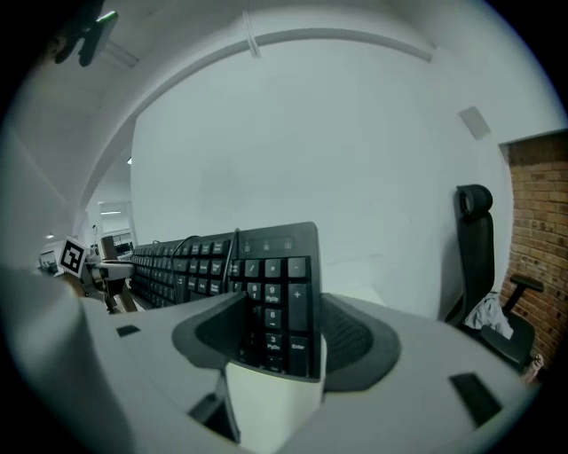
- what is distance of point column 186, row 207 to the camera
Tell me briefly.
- Maybe 0.563 m.
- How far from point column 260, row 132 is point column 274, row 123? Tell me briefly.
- Looks like 0.070 m.
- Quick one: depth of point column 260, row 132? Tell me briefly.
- About 0.486 m.
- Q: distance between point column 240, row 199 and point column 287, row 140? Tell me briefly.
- Estimated: 0.306 m.
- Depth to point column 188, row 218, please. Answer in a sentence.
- Point column 188, row 218 sits about 0.570 m away.
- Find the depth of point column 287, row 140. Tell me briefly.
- Looks like 0.481 m.
